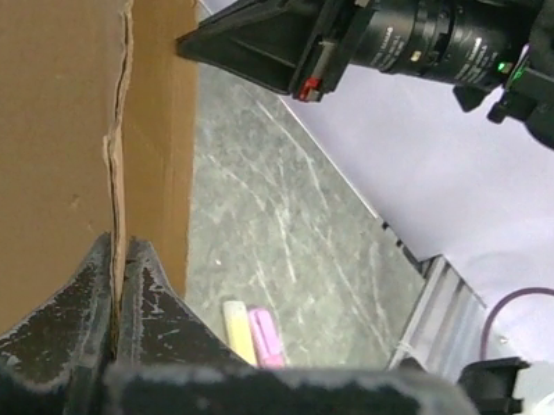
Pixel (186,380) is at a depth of 3.4 cm.
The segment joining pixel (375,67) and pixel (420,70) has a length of 2.7 cm.
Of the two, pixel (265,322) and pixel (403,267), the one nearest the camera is pixel (265,322).
